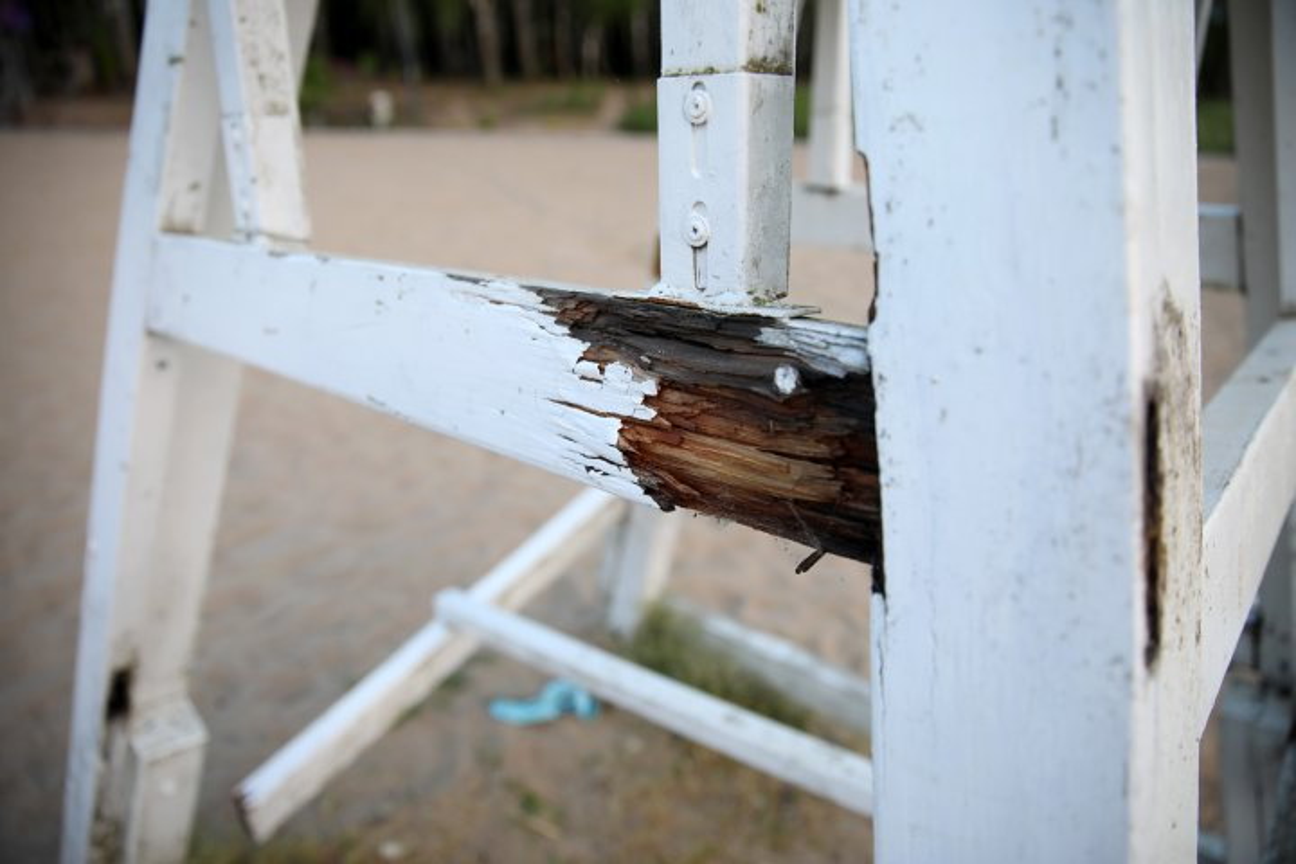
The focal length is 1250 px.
(1) From where the camera stands, is the wood plank at 560,377 or the blue object on sand at 546,704 closer?
Solution: The closer one is the wood plank.
(2) how far is the blue object on sand at 546,704 from the wood plank at 560,377 in real life
Solution: I get 6.3 feet.
(3) Tell me how far into the scene the surface at 103,549 sits, measured from the camera.
Solution: Depth: 5.9 feet.
